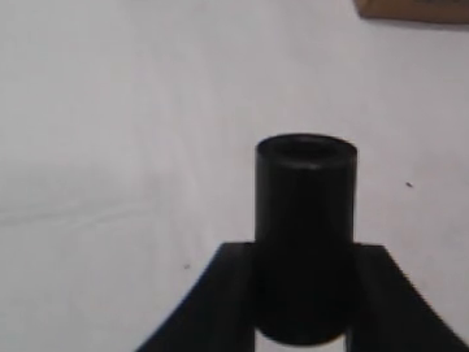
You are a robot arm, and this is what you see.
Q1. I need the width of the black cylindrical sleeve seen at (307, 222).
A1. around 0.7 inches

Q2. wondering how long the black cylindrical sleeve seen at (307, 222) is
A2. around 1.5 inches

